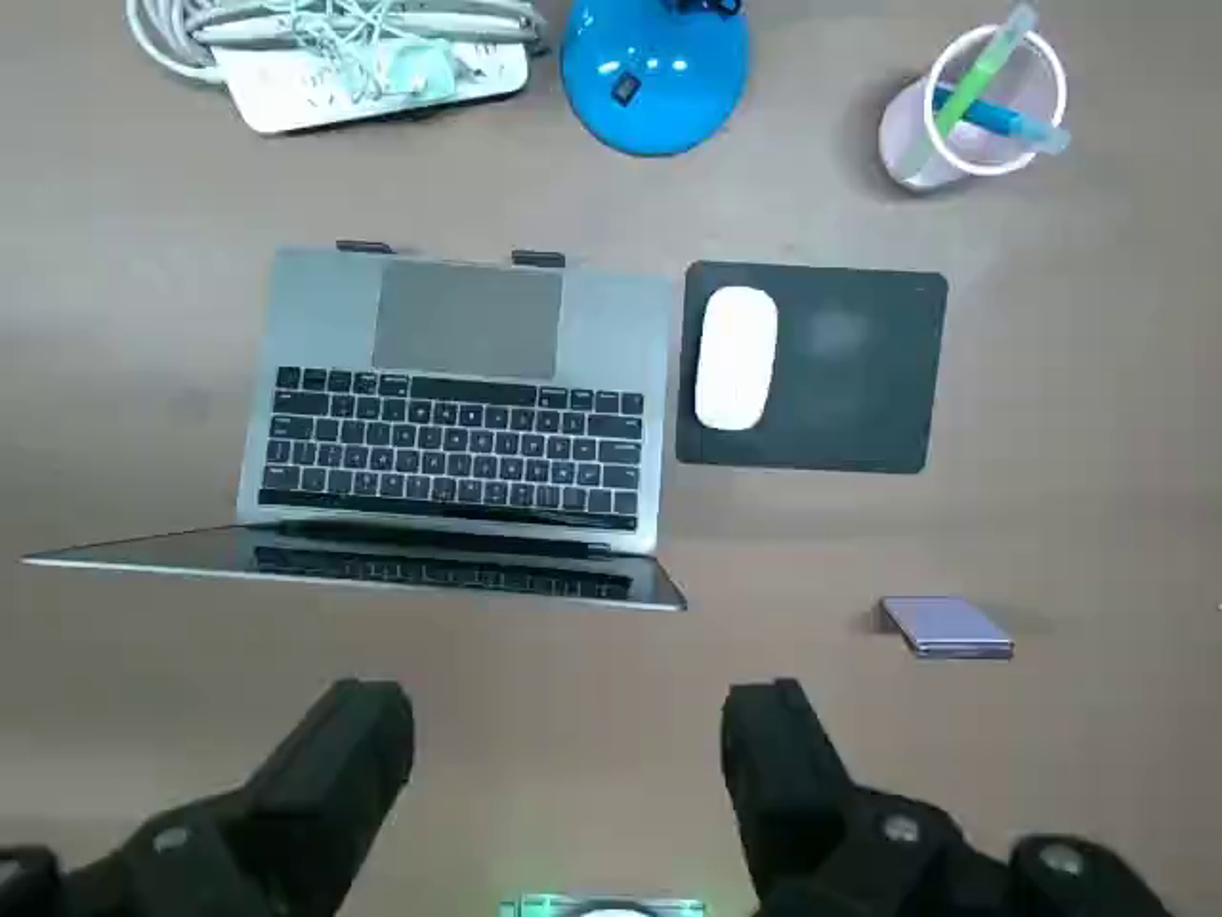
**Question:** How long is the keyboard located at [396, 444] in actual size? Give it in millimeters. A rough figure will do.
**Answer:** 270 millimetres.

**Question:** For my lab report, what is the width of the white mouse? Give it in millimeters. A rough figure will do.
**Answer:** 58 millimetres.

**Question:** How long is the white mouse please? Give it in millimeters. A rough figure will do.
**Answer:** 110 millimetres.

